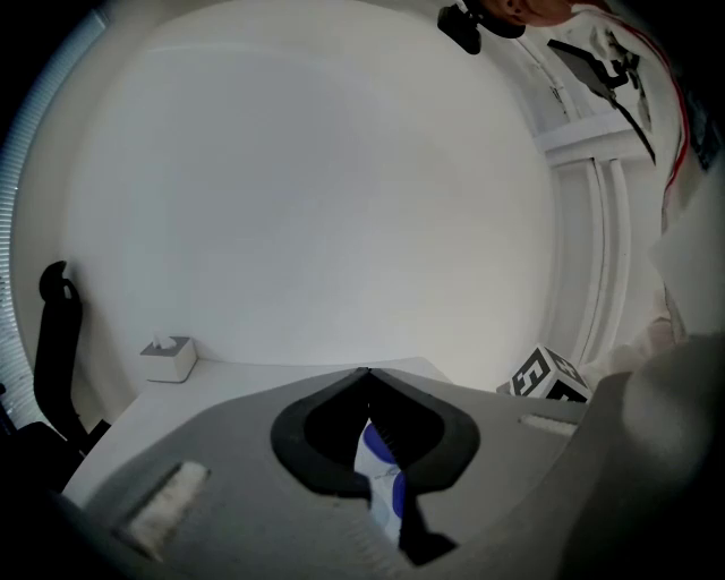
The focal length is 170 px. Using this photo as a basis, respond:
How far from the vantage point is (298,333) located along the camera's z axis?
0.43 meters

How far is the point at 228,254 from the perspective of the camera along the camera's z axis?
1.146 feet

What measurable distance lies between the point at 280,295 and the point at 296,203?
230 millimetres

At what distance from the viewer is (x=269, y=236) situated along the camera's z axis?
1.220 ft

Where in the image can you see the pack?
(381, 470)

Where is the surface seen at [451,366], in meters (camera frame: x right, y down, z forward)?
(0.359, 0.331, 0.622)

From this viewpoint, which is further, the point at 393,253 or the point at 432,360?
the point at 432,360

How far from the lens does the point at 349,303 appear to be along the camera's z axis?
457 millimetres

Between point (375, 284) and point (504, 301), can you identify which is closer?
point (375, 284)

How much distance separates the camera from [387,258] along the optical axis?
0.47 m

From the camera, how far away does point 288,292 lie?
16.06 inches

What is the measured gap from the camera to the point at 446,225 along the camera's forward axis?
501 mm

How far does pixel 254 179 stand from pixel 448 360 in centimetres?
86.5

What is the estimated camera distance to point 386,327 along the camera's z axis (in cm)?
50.3

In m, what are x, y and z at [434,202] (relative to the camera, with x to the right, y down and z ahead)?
(0.217, -0.260, 0.476)

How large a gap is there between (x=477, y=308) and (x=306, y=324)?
2.054 ft

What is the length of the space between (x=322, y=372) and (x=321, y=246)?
33.9 cm

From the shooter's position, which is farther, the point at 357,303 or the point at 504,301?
the point at 504,301
